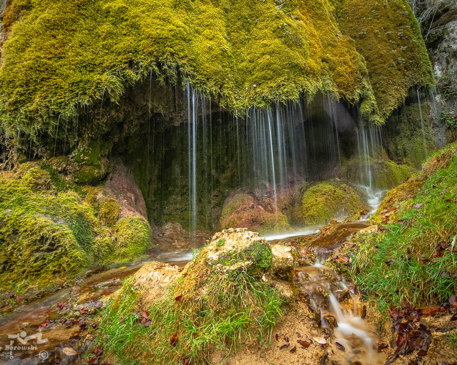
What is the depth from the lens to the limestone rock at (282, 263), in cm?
293.2
